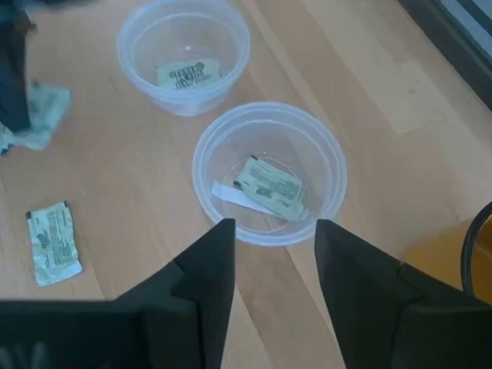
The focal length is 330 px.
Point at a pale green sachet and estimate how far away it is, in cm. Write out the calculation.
Position in the image: (55, 260)
Edge pixels: (32, 247), (73, 240)
Apparent size = sqrt((73 - 32)**2 + (247 - 240)**2) = 42 px
Actual size ~ 3.0 cm
Distance = focal length * actual size / apparent size = 330 * 3.0 / 42 = 23.6 cm
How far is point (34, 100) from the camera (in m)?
0.271
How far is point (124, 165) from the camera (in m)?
0.278
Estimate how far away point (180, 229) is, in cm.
25.9
